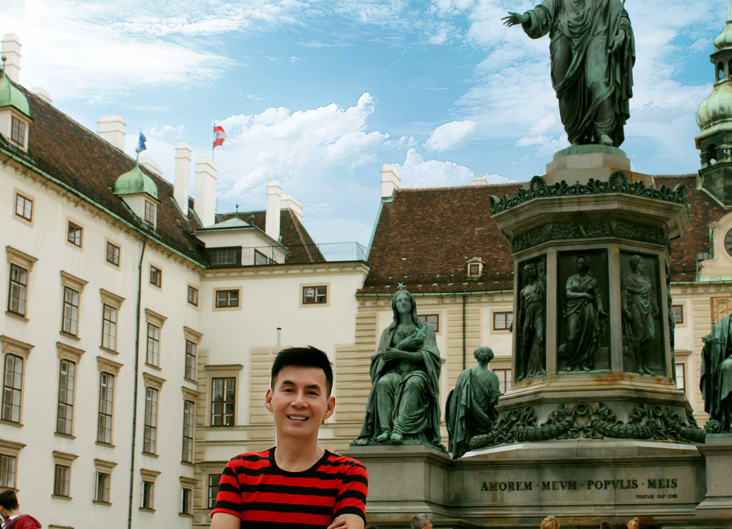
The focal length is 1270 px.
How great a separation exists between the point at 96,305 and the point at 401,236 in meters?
17.3

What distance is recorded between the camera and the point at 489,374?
20311 mm

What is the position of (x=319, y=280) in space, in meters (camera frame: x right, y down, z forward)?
(-2.12, 0.72, 58.44)

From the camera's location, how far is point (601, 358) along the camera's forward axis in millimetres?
18391

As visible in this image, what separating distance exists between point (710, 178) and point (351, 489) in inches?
2323

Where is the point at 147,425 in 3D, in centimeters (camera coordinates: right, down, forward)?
(-914, 675, 5328)

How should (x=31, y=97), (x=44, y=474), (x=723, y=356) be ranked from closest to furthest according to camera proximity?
1. (x=723, y=356)
2. (x=44, y=474)
3. (x=31, y=97)

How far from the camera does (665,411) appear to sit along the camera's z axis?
18095 millimetres

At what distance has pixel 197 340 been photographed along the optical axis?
5865 centimetres

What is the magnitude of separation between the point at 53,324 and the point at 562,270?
31195mm

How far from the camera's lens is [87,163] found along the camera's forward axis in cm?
5361

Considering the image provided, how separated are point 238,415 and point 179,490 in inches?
175

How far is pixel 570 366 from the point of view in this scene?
60.6 ft

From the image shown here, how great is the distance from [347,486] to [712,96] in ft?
208

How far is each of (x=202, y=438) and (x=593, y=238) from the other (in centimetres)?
4138

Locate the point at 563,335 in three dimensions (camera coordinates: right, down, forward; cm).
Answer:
(290, 103, 1858)

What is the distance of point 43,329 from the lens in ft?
150

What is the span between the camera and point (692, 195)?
199 feet

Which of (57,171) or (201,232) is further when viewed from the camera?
(201,232)

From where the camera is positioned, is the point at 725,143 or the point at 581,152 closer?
the point at 581,152

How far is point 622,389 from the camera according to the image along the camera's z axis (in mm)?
17941

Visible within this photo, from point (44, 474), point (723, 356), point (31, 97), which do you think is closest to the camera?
point (723, 356)

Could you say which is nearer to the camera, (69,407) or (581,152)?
(581,152)
